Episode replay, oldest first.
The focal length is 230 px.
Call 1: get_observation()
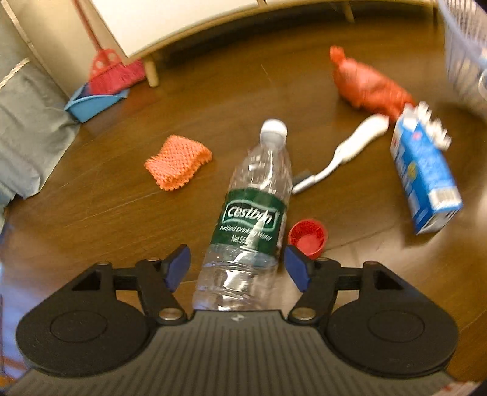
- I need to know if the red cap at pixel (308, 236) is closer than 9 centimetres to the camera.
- No.
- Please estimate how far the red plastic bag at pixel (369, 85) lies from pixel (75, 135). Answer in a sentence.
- It's about 84.6 centimetres.
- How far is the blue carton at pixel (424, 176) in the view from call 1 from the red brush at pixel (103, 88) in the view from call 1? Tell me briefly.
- roughly 90.3 centimetres
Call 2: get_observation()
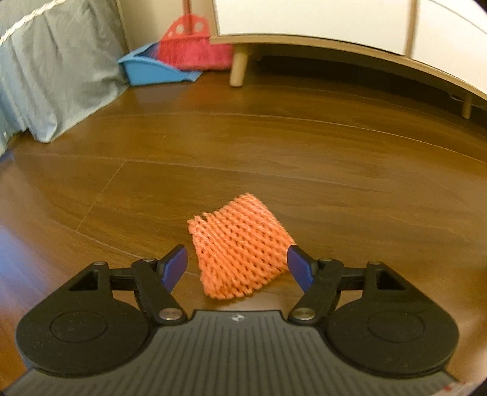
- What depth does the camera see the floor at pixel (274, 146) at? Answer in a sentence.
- The floor at pixel (274, 146) sits about 30.7 centimetres away.
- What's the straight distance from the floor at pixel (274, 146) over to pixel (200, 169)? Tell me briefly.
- Best guess: 10.5 centimetres.
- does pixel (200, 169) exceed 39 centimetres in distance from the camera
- No.
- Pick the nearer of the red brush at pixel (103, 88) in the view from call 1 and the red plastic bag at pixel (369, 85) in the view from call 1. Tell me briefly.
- Going with the red plastic bag.
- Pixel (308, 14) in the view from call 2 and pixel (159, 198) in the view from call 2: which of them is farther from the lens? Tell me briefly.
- Pixel (308, 14) in the view from call 2, I'd say.
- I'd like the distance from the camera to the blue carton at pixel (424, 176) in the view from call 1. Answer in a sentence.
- The depth is 16.0 centimetres.
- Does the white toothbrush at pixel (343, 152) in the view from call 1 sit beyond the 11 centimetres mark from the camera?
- Yes.
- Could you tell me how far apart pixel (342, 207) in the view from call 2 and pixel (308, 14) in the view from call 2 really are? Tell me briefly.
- Close to 34.5 centimetres.
